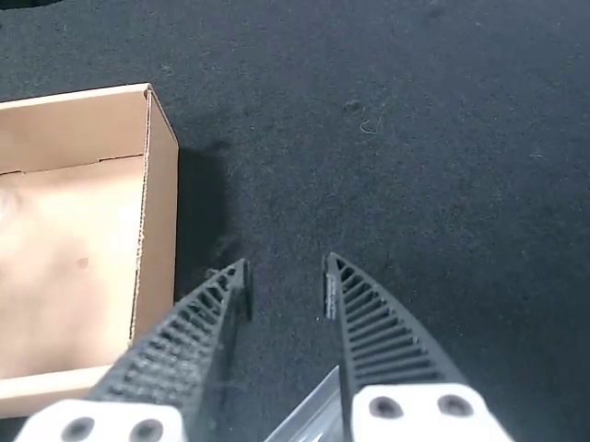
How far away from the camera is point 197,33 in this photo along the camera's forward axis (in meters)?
0.319

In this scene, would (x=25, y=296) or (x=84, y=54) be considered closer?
(x=25, y=296)

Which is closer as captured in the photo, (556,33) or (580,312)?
(580,312)

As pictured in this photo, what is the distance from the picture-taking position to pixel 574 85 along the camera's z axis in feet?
0.821

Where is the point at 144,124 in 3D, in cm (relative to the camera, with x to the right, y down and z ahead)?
(-8.4, -5.3, 24.1)

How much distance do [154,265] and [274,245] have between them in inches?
2.54

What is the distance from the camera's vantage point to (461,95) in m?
0.259

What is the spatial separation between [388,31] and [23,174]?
0.260m

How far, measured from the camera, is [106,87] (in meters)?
0.302

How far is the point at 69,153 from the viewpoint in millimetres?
254

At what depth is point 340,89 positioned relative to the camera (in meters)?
0.274

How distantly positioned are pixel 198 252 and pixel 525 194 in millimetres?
177

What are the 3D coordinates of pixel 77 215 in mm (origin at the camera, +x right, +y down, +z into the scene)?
(-124, -1, 245)

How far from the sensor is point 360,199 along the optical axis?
0.761ft

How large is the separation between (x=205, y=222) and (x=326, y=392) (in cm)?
11.2

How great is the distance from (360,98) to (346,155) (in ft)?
0.149

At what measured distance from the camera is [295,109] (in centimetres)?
27.1

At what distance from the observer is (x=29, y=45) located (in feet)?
1.097

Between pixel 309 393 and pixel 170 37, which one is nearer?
pixel 309 393

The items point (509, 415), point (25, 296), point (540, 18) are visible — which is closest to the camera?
point (509, 415)

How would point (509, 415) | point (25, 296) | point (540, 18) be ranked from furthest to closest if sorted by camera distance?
point (540, 18) > point (25, 296) > point (509, 415)

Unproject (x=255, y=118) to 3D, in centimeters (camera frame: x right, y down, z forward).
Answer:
(-2.2, -6.4, 27.1)

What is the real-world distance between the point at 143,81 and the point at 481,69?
0.751ft
